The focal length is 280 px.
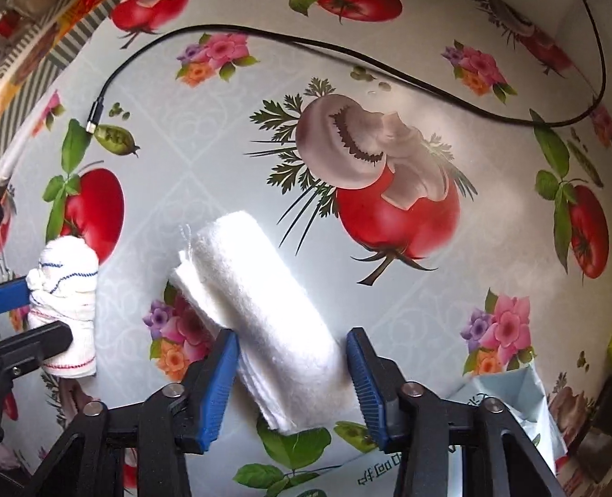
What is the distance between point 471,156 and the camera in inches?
5.36

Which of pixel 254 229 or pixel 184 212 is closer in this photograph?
pixel 254 229

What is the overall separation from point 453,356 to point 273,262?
103 millimetres

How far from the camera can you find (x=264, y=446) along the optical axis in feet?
0.406

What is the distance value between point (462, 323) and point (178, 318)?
0.488 ft

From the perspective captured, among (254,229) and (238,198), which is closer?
(254,229)

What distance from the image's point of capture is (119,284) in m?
0.138

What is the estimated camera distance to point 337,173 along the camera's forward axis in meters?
0.137

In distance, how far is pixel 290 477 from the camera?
12.1cm

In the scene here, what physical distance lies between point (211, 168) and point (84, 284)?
9.4 centimetres

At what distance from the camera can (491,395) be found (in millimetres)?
94

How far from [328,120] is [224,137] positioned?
5.7cm

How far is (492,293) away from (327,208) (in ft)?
0.329

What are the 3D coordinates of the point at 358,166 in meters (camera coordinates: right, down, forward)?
(0.027, -0.042, 0.137)

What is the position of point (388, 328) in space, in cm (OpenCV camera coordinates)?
(4.0, 3.8, 12.8)

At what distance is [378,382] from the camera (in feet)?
0.270

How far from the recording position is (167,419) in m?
0.060

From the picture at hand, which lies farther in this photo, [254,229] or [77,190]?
[77,190]

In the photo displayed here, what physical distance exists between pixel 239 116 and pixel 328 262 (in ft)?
0.312

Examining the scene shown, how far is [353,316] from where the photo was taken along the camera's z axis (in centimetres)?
12.9

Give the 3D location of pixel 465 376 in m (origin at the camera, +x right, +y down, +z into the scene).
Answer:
(0.087, 0.067, 0.122)
